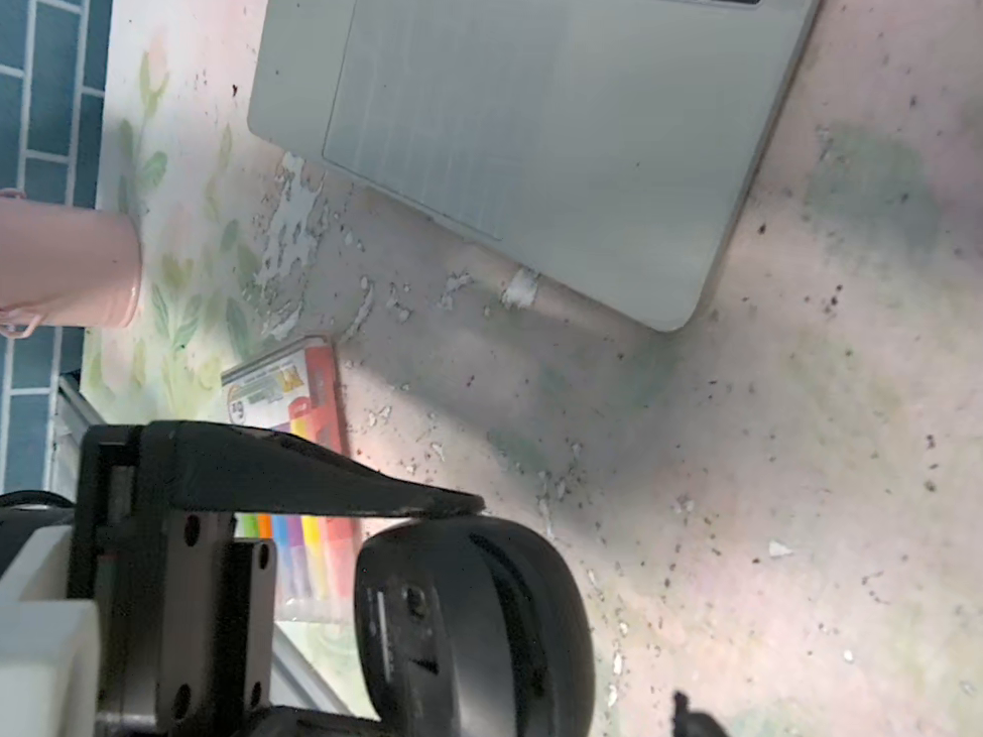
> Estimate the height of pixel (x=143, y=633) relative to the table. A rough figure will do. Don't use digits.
fifteen centimetres
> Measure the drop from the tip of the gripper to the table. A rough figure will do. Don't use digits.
fifteen centimetres
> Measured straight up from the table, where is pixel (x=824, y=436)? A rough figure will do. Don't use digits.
zero centimetres
